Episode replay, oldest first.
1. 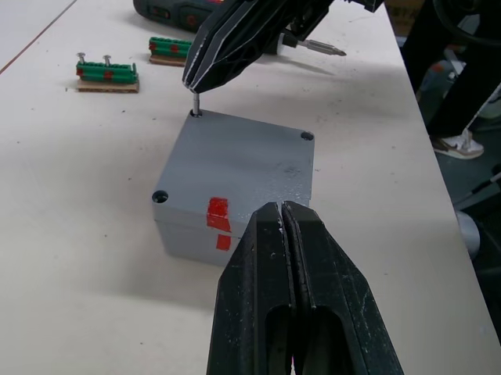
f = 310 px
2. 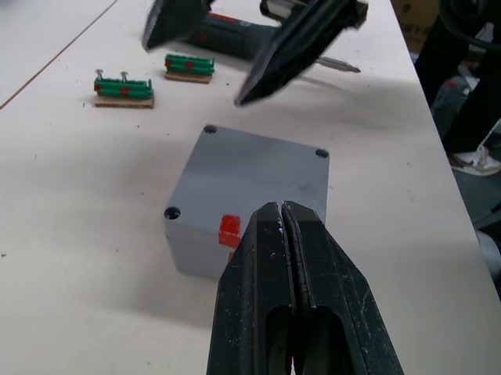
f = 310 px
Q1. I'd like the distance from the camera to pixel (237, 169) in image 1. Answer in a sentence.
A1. Looking through the camera, pixel (237, 169) in image 1 is about 6.0 inches away.

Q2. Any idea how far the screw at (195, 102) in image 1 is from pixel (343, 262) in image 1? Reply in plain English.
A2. Straight-line distance, the screw at (195, 102) in image 1 to pixel (343, 262) in image 1: 4.9 inches.

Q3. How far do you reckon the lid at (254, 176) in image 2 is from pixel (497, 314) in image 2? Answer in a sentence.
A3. From the lid at (254, 176) in image 2 to pixel (497, 314) in image 2 it is 6.4 inches.

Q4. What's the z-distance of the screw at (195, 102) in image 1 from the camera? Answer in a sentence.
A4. From the lens, the screw at (195, 102) in image 1 is about 6.5 inches away.

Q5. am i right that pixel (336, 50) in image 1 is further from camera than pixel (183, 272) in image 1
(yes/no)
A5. Yes.

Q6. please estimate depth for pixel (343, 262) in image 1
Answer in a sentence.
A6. Looking through the camera, pixel (343, 262) in image 1 is about 2.7 inches away.

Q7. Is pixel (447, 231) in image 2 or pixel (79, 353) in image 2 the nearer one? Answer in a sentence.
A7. Of pixel (447, 231) in image 2 and pixel (79, 353) in image 2, the lower depth value goes to pixel (79, 353) in image 2.

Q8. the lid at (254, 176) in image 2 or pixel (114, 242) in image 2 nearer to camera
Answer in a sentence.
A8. Between the lid at (254, 176) in image 2 and pixel (114, 242) in image 2, the lens is nearest to the lid at (254, 176) in image 2.

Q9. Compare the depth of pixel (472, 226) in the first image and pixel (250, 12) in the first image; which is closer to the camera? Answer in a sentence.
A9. Of pixel (472, 226) in the first image and pixel (250, 12) in the first image, the shallower in depth is pixel (250, 12) in the first image.

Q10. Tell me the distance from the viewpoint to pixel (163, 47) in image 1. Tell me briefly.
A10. Pixel (163, 47) in image 1 is at a depth of 11.4 inches.

